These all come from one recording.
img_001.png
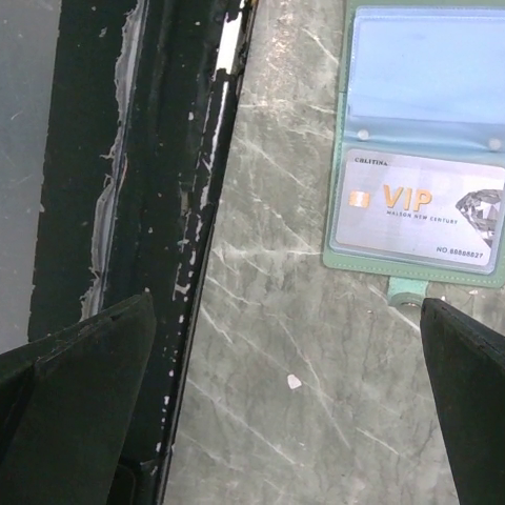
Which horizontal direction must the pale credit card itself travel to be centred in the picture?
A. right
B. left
B
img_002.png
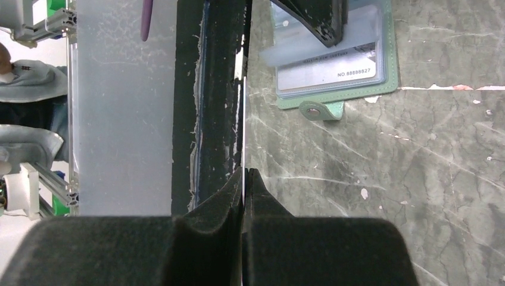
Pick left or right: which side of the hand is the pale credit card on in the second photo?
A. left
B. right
B
